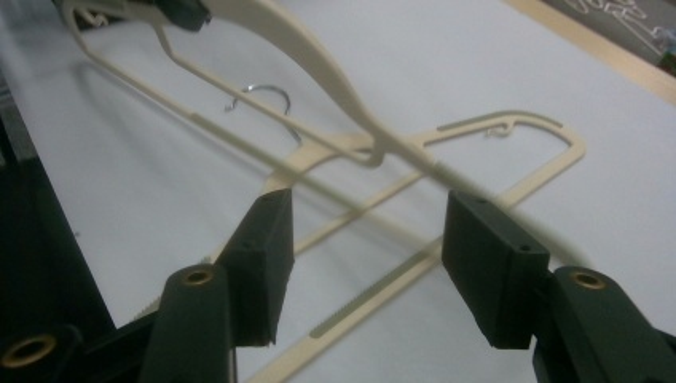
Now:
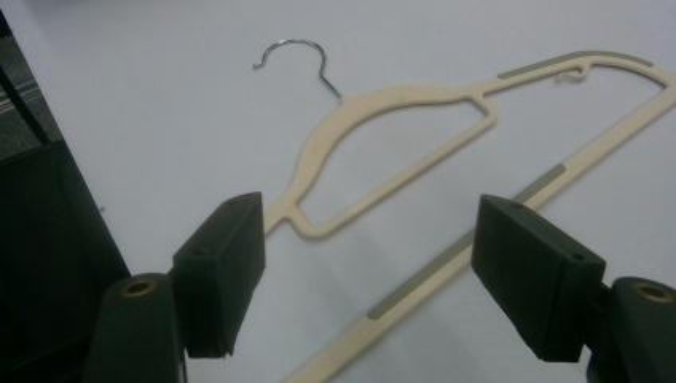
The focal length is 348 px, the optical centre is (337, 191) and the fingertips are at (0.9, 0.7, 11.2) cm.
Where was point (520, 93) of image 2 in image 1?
[455, 144]
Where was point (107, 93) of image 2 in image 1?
[87, 122]
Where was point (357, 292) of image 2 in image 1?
[302, 315]
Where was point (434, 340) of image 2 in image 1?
[364, 357]
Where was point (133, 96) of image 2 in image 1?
[111, 127]
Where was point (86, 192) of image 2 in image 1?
[61, 216]
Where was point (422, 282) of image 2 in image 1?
[359, 305]
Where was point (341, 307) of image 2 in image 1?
[286, 330]
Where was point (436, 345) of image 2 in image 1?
[365, 361]
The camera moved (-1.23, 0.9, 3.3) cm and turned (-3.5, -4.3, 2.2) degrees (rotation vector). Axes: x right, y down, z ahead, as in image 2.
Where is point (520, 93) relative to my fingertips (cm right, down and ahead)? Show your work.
Match in image 1: (455, 144)
Lens distortion: small
Corrected for the turn = (455, 144) rotated by (3.5, 4.3, -2.2) degrees = (484, 115)
Parallax in x = 484 - 520 = -36 px
Pixels from centre = 484 - 337 = 147 px
Depth = (focal length * move right - pixels from centre * move ahead) / parallax = (348 * (-1.23) - 147 * 3.3) / (-36) = (-428.04 - 485.1) / (-36) = -913.14 / (-36) = 25.4 cm
Right of the camera ~ 13.5 cm
Down from the camera ~ -7.2 cm
From the fingertips = (right, down, depth) - fingertips = (13.5, -7.2, 25.4) - (0.9, 0.7, 11.2) = (12.6, -7.9, 14.2) cm
If I closed now, would that point be between the fingertips? no
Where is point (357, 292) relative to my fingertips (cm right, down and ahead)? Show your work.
Match in image 1: (302, 315)
Lens distortion: small
Corrected for the turn = (302, 315) rotated by (3.5, 4.3, -2.2) degrees = (333, 292)
Parallax in x = 333 - 357 = -24 px
Pixels from centre = 333 - 337 = -4 px
Depth = (focal length * move right - pixels from centre * move ahead) / parallax = (348 * (-1.23) - (-4) * 3.3) / (-24) = (-428.04 - (-13.2)) / (-24) = -414.84 / (-24) = 17.3 cm
Right of the camera = (x - centre x) * depth / focal length = (357 - 337) * 17.3 / 348 = 1.0 cm
Down from the camera = (y - centre y) * depth / focal length = (292 - 191) * 17.3 / 348 = 5.0 cm
From the fingertips = (right, down, depth) - fingertips = (1.0, 5.0, 17.3) - (0.9, 0.7, 11.2) = (0.1, 4.3, 6.1) cm
If I closed now, would that point be between the fingertips? no
